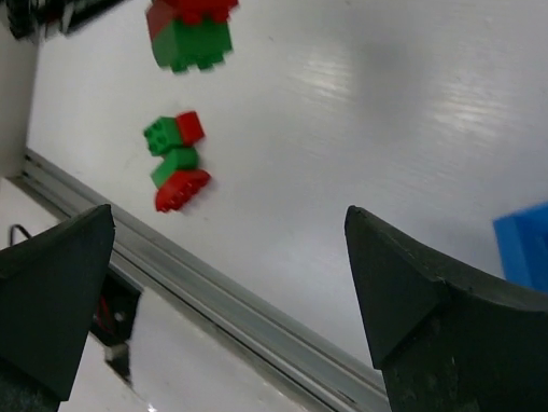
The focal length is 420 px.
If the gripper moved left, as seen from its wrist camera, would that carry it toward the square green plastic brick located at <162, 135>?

yes

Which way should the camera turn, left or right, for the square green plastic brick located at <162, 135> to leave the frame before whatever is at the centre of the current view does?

right

